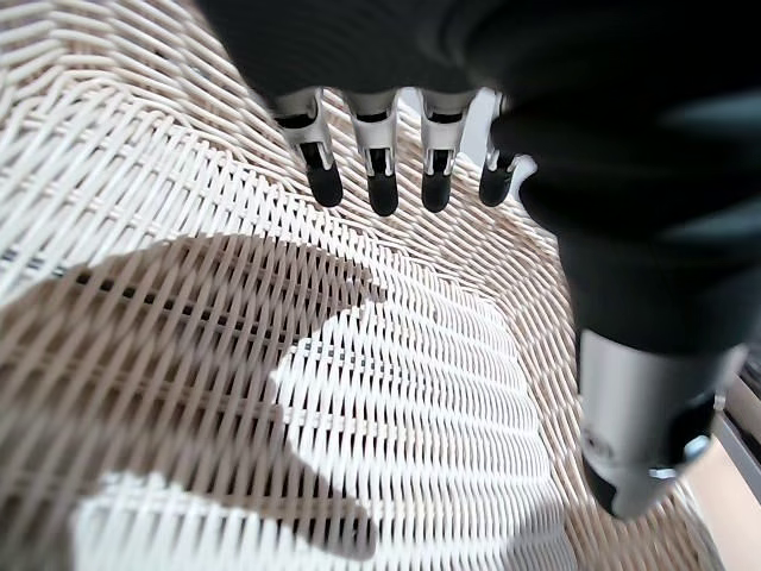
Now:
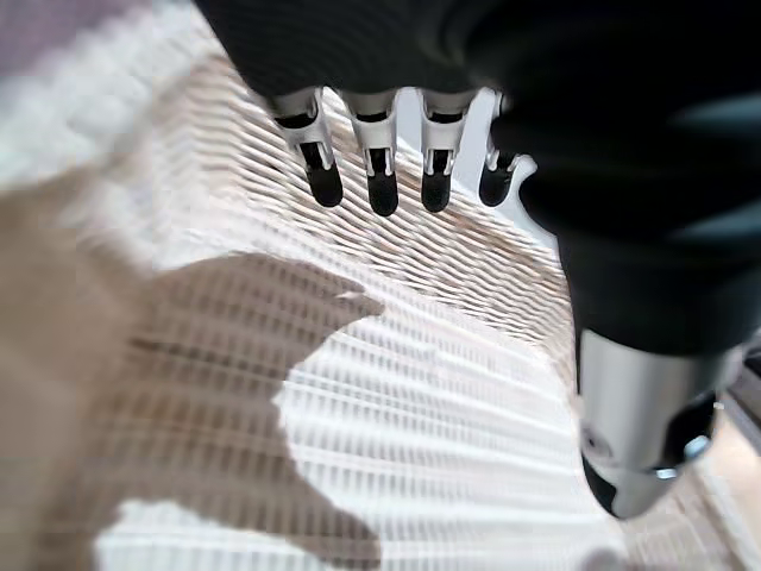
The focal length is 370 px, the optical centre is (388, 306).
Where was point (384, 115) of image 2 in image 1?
on the gripper
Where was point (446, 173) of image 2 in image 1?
on the gripper
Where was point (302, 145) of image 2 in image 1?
on the gripper
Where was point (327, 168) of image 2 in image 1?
on the gripper
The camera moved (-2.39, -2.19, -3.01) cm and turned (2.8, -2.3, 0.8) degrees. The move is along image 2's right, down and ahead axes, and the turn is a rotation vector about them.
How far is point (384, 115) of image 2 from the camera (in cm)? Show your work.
Same point in image 1: it moves with the camera, so can't triangulate
Depth ≈ 10.9 cm
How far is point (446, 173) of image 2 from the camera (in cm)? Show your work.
Same point in image 1: it moves with the camera, so can't triangulate
Depth ≈ 14.9 cm
